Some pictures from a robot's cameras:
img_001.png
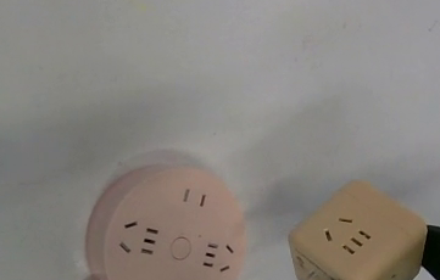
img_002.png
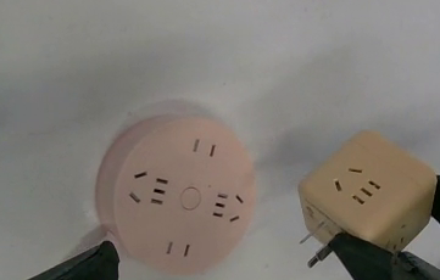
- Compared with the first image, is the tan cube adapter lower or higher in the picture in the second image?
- Higher.
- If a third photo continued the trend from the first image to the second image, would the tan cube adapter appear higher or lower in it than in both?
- Higher.
